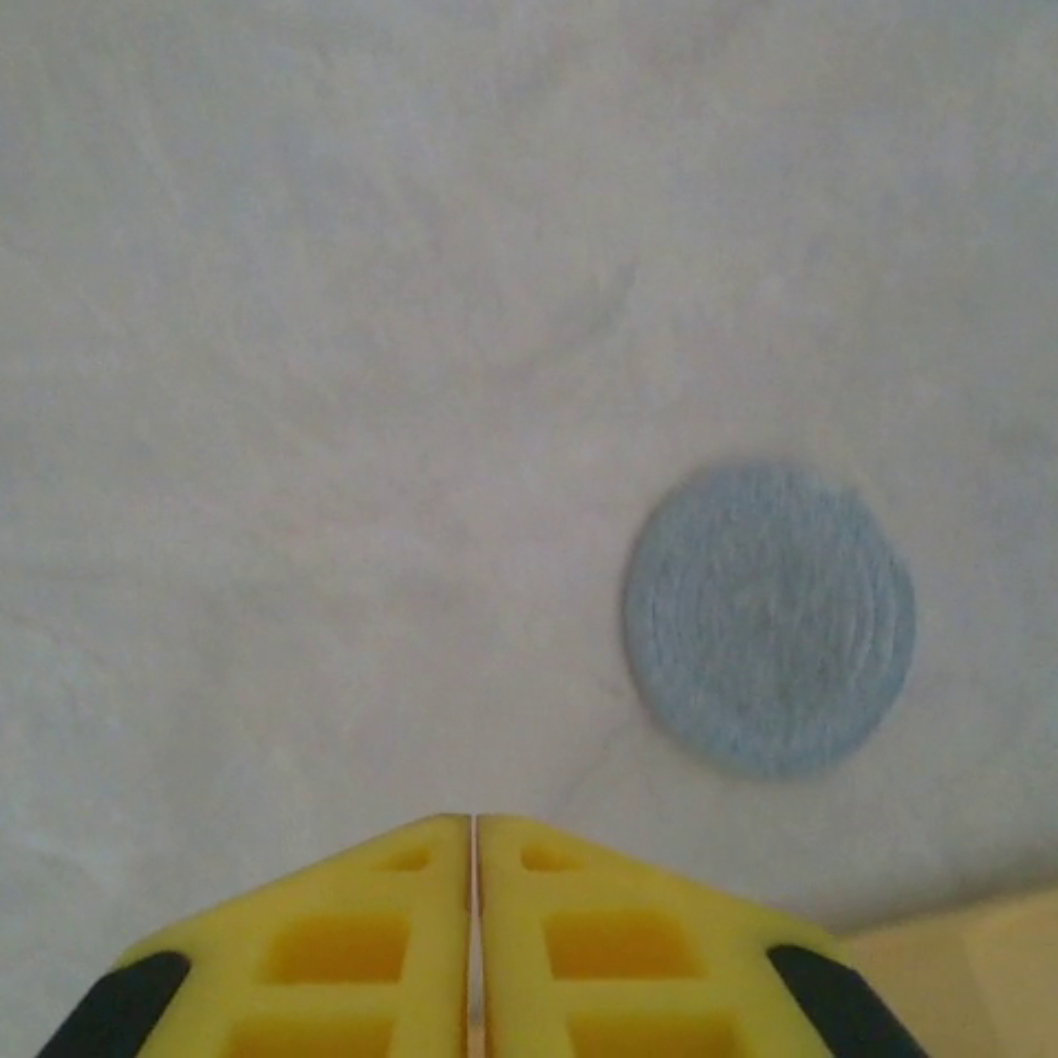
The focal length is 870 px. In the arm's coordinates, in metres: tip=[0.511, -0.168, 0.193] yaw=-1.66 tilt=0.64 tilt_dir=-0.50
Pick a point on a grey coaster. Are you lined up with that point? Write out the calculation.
Grey coaster: pixel (768, 600)
Spot straight below the gripper: (311, 722)
Gap right in the image ≈ 0.153 m
Gap up in the image ≈ 0.035 m
Image right, in the arm's axes = (cos(yaw), sin(yaw)) = (cos(-1.66), sin(-1.66)) = (-0.089, -0.996)
Image up, in the arm's axes = (-sin(yaw), cos(yaw)) = (0.996, -0.089)
Move = gap right × image right + gap up × image up = 0.153 × (-0.089, -0.996) + 0.035 × (0.996, -0.089) = (0.021, -0.156) m
New position = tip + move = (0.511, -0.168) + (0.021, -0.156) = (0.532, -0.324) m
Length of the move = √(0.021² + (-0.156)²) = 0.157 m
Lined up (within 0.02 m)? 0.157 ≥ 0.02, so no
